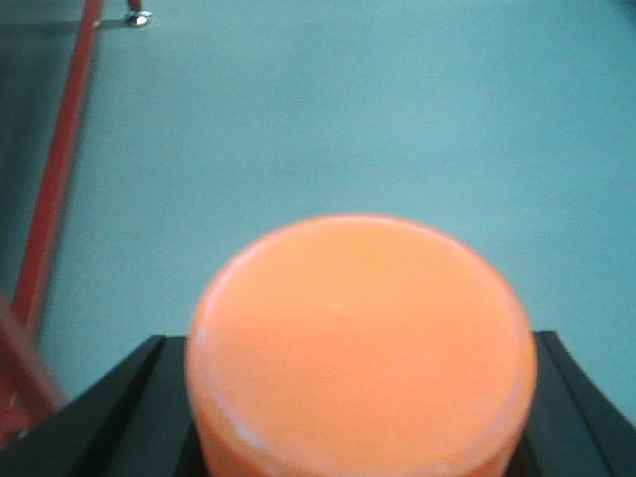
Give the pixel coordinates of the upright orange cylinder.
(361,336)
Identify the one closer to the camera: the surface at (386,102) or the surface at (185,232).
The surface at (185,232)
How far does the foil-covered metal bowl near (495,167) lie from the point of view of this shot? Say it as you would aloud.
Not in view
